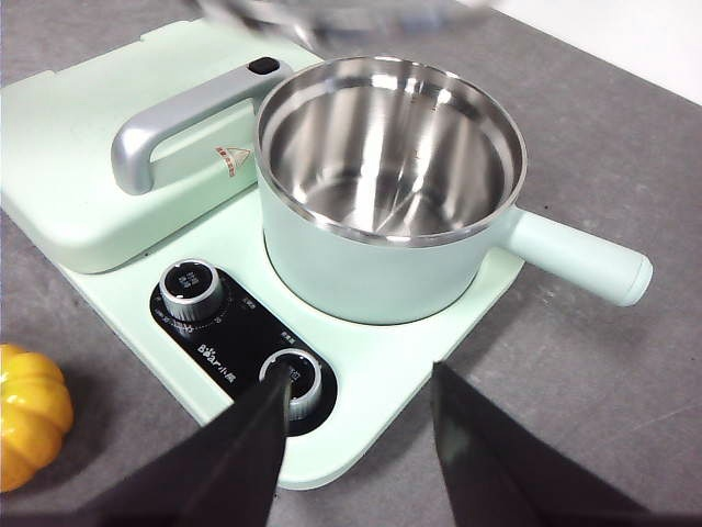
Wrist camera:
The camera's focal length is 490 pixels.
**Question:** Find how much the lid at (64, 115) is above or below the end effector axis, per the wrist camera. In mm, please.
**Answer:** up 42

**Question:** The gripper must shift which way to line up with the pumpkin, left or right?
**Answer:** left

**Question:** how much the gripper must go left-right, up-down and front-back for touching the steel handle at (249, 81) (mm)?
**Answer:** left 73, up 64, forward 244

